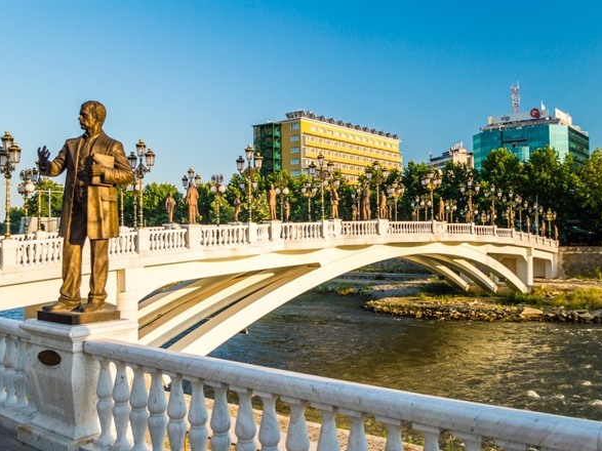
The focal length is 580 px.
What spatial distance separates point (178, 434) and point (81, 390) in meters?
1.11

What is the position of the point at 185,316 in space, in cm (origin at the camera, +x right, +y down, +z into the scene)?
(-384, 301, 1916)

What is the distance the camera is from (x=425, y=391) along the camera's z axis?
20705mm

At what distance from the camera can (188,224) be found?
58.1ft

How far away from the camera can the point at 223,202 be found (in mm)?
67365

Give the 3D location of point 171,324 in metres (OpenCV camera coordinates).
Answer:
(-4.18, 3.20, 18.70)

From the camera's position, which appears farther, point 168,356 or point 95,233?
point 95,233

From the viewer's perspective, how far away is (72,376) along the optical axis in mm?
4656

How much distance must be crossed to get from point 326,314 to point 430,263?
25.2 ft

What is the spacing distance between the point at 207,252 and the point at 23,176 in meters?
10.4

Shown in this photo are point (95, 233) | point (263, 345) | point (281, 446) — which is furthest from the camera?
point (263, 345)

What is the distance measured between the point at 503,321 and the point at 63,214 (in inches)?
1382

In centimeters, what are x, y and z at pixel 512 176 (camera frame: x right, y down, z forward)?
(2362, -545, 6559)

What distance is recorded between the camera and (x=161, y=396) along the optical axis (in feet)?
14.0

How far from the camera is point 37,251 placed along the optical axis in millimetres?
13450

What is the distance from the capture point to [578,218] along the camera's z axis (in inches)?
2463

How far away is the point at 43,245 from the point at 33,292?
115cm

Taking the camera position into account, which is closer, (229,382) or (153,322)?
(229,382)

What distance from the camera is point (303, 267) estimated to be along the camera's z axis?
78.0 ft

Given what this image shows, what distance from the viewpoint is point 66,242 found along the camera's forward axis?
5.28 metres

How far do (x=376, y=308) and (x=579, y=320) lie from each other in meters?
12.7

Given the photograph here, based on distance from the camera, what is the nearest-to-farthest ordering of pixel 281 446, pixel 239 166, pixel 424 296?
pixel 281 446 < pixel 239 166 < pixel 424 296
